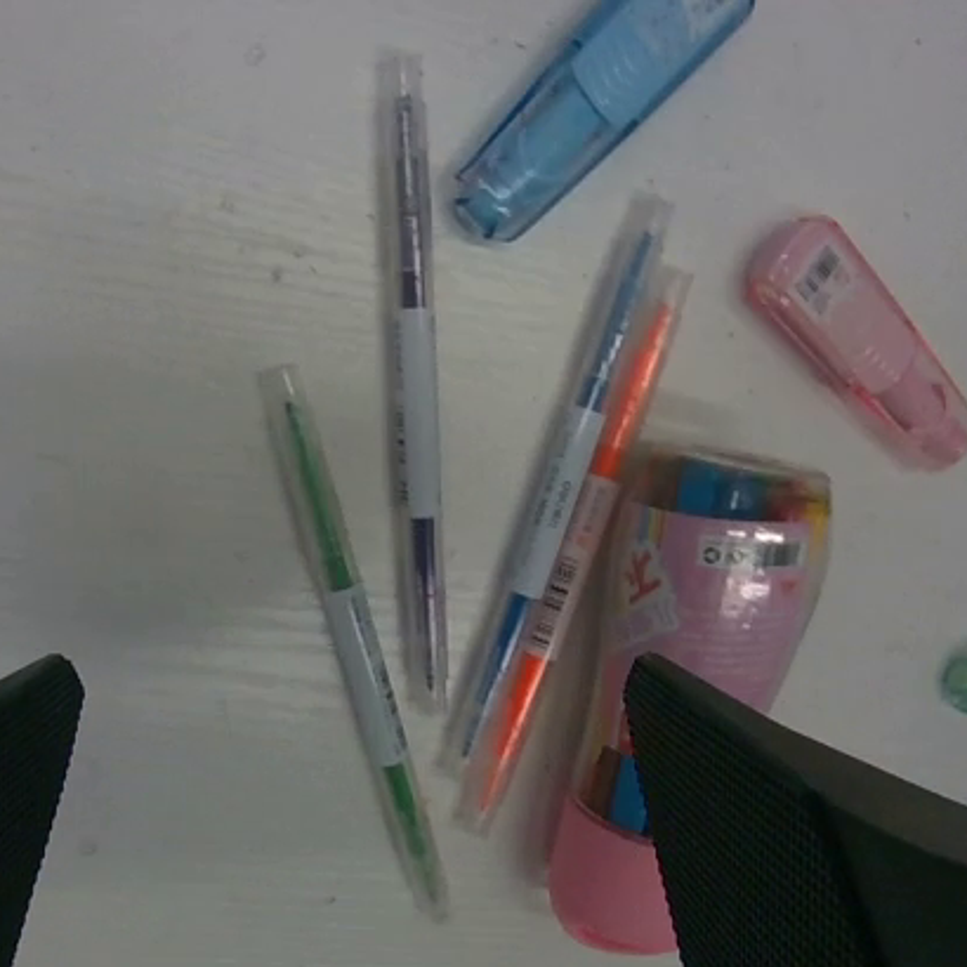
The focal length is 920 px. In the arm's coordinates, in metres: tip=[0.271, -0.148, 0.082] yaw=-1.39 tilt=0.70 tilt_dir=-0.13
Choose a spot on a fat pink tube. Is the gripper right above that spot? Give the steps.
Fat pink tube: at (725, 604)
Spot straight below the gripper: (272, 618)
Gap right in the image ≈ 0.096 m
Gap up in the image ≈ 0.007 m
Image right, in the arm's axes = (cos(yaw), sin(yaw)) = (cos(-1.39), sin(-1.39)) = (0.180, -0.984)
Image up, in the arm's axes = (-sin(yaw), cos(yaw)) = (0.984, 0.180)
Move = gap right × image right + gap up × image up = 0.096 × (0.180, -0.984) + 0.007 × (0.984, 0.180) = (0.024, -0.093) m
New position = tip + move = (0.271, -0.148) + (0.024, -0.093) = (0.295, -0.241) m
Length of the move = √(0.024² + (-0.093)²) = 0.096 m
Lined up (within 0.02 m)? 0.096 ≥ 0.02, so no
